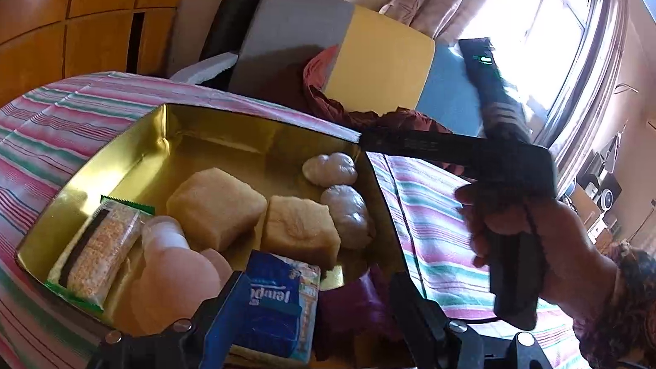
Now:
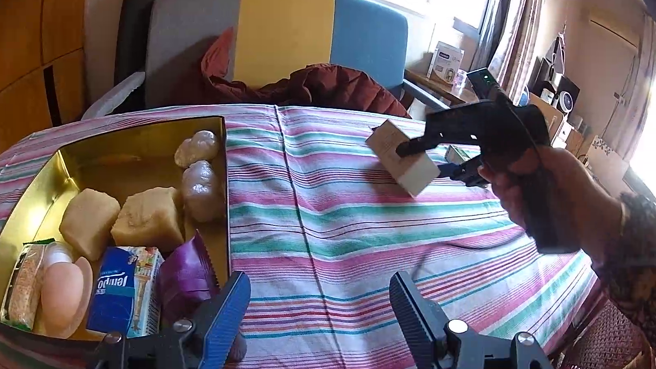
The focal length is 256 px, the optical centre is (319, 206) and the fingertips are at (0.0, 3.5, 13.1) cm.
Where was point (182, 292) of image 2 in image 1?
[375, 326]
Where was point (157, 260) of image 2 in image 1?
[318, 281]
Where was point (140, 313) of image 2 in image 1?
[307, 335]
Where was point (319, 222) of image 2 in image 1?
[428, 273]
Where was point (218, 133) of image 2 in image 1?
[355, 162]
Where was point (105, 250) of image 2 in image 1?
[238, 248]
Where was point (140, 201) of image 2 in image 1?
[292, 210]
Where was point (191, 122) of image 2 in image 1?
[326, 138]
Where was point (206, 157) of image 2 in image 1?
[348, 183]
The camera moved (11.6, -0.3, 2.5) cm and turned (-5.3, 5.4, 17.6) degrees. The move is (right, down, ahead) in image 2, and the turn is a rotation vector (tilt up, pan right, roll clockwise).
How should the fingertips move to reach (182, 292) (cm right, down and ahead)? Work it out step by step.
In image 1: (375, 326)
Lens distortion: too large to triangulate
Depth by eye ~ 12.7 cm
Right of the camera ~ -7.9 cm
Down from the camera ~ 5.0 cm
From the fingertips = (right, down, depth) - fingertips = (-7.9, 5.0, 12.7) - (0.0, 3.5, 13.1) = (-7.9, 1.5, -0.4) cm
Between the fingers? no
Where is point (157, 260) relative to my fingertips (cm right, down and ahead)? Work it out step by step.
In image 1: (318, 281)
Lens distortion: too large to triangulate
Depth by eye ~ 15.9 cm
Right of the camera ~ -11.9 cm
Down from the camera ~ 4.0 cm
From the fingertips = (right, down, depth) - fingertips = (-11.9, 4.0, 15.9) - (0.0, 3.5, 13.1) = (-11.9, 0.5, 2.8) cm
Between the fingers? no
